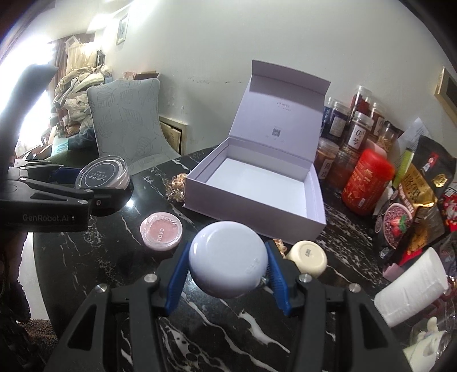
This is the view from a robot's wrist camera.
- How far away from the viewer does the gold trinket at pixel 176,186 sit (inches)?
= 10.7
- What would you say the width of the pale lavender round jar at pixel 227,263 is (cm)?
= 4.6
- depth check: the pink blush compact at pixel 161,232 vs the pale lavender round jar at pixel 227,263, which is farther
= pink blush compact
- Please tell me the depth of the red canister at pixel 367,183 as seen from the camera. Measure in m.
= 0.308
